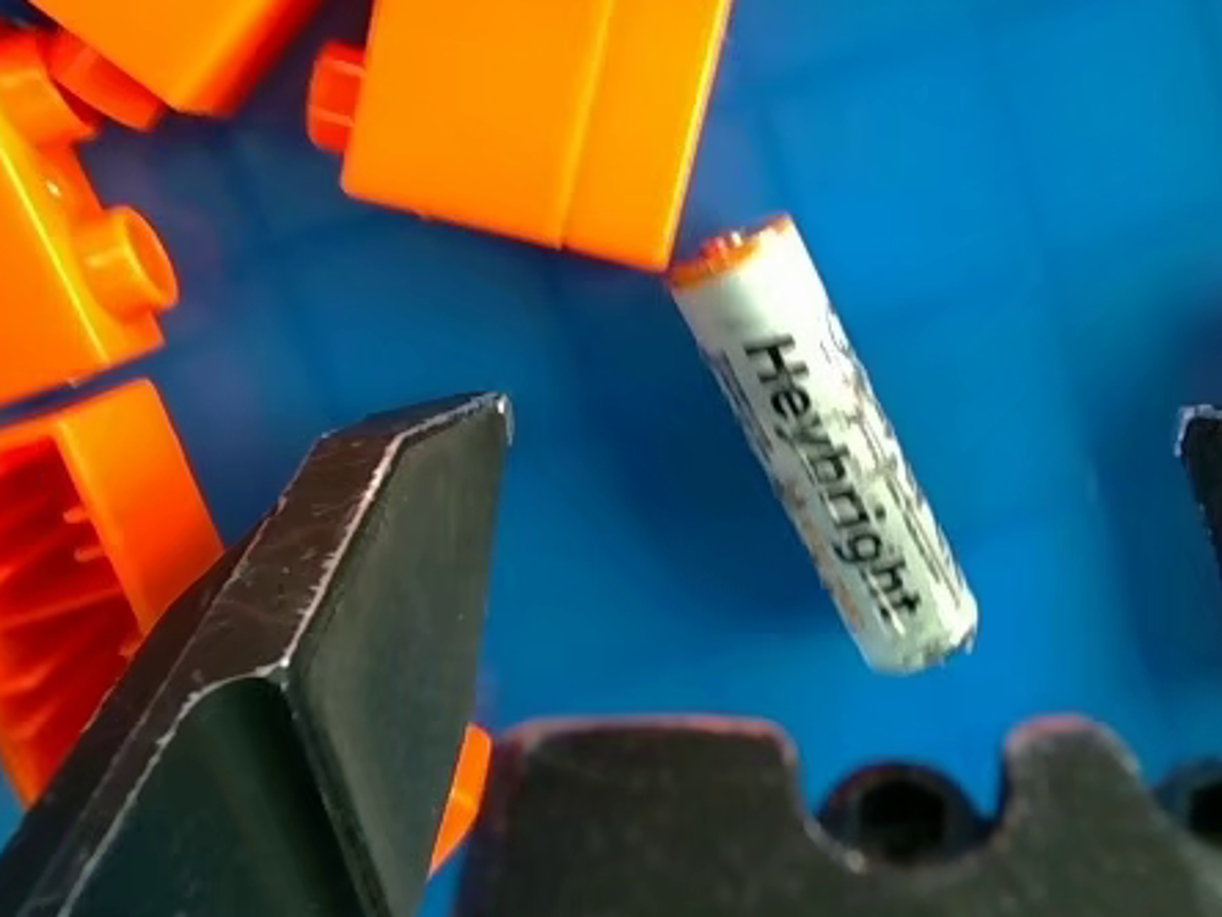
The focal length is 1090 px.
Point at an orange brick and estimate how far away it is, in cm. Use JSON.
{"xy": [538, 42], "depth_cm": 9.7}
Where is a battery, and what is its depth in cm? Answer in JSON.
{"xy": [824, 441], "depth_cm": 10.9}
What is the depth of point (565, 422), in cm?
12.0
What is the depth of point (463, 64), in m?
0.10
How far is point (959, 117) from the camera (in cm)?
12.0
